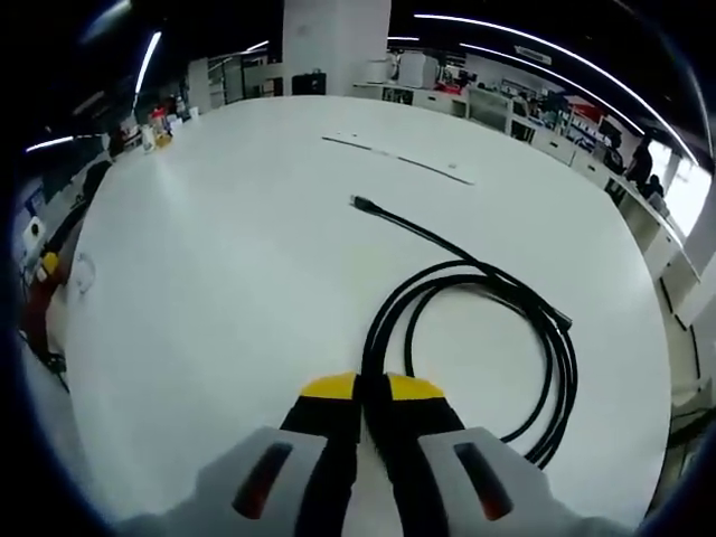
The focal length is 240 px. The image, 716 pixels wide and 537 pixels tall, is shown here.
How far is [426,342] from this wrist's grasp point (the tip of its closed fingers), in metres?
0.034

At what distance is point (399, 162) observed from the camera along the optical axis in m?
0.337

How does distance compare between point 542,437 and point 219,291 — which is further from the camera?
point 219,291

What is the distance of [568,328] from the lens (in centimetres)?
14.4

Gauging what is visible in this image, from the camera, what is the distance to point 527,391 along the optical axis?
12.2 centimetres

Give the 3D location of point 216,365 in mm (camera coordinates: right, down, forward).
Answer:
(-103, 61, 125)

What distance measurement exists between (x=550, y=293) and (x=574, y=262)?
3.68 inches

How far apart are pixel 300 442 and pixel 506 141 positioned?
843 millimetres

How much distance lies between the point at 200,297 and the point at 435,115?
88.3 centimetres

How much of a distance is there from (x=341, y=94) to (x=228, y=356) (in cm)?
307.2

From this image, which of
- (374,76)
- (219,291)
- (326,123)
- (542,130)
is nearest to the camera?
(219,291)

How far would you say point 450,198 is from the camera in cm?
27.2

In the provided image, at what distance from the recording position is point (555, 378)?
126 millimetres

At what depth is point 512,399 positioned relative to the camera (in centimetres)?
11.9

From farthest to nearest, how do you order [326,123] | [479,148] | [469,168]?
1. [326,123]
2. [479,148]
3. [469,168]

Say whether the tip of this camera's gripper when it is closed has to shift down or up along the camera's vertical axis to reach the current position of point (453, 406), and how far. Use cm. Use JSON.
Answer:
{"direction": "down", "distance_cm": 2.4}

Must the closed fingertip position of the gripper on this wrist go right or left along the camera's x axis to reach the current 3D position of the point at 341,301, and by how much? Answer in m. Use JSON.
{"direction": "left", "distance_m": 0.032}

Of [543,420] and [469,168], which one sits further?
[469,168]

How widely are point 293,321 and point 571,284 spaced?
274 mm

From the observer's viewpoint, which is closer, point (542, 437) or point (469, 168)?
point (542, 437)

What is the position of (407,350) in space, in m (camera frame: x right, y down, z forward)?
(0.023, 0.048, 0.141)

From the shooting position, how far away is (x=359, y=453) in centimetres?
10.1

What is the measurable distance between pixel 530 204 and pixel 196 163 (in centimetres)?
63.2

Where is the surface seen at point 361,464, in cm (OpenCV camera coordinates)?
(-0.5, 10.2, 9.6)

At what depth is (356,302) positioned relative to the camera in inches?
6.55

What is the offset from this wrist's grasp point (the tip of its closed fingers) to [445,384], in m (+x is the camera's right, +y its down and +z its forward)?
(0.035, 0.012, 0.002)

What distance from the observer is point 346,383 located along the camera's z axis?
9.8 cm
